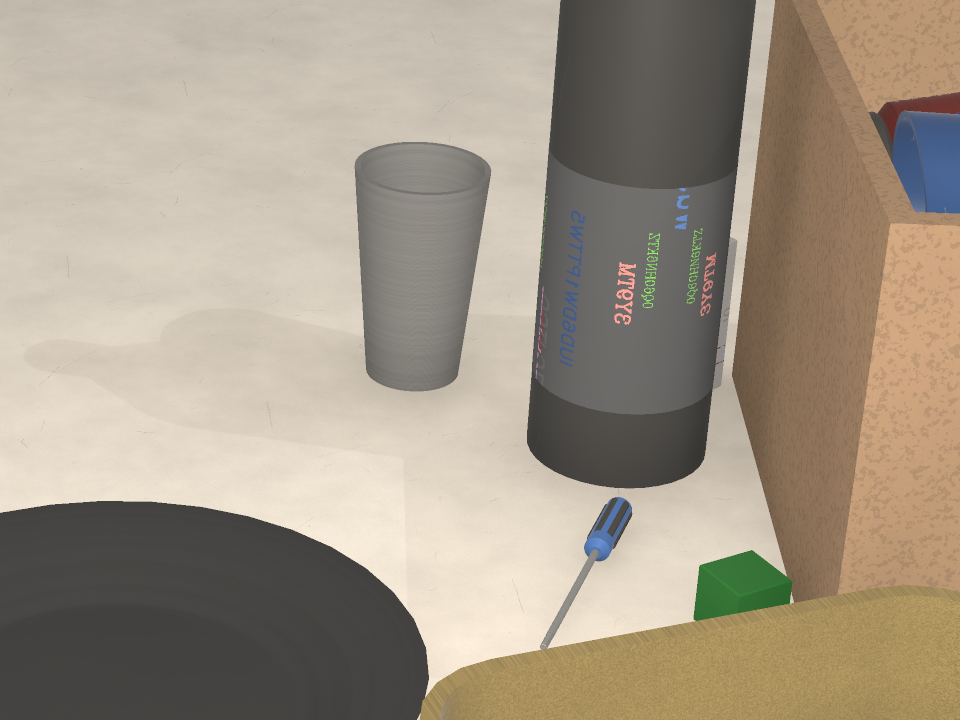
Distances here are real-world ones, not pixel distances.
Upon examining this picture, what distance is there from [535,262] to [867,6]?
287 millimetres

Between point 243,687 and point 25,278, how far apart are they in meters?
0.413

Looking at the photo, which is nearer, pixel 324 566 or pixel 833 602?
pixel 833 602

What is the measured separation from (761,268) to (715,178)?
10.4 cm

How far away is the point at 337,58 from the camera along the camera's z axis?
1.750 meters

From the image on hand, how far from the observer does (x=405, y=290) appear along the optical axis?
51.21 inches

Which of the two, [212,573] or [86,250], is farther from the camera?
[86,250]

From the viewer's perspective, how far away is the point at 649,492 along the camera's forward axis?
1.254m

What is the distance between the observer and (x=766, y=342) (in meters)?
1.268

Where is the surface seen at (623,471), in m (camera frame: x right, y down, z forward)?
(0.068, 0.053, 1.252)

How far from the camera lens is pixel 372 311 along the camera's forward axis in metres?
1.319

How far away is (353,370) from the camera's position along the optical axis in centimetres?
134.8

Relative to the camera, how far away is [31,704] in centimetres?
106.1

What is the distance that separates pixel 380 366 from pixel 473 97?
0.412 m

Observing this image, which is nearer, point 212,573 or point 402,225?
point 212,573

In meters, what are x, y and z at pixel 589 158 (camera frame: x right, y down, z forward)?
(0.049, -0.091, 1.189)

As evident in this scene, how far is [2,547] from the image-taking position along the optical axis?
114.1 centimetres

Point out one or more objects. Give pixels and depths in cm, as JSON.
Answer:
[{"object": "cube", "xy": [739, 586], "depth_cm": 112.7}]
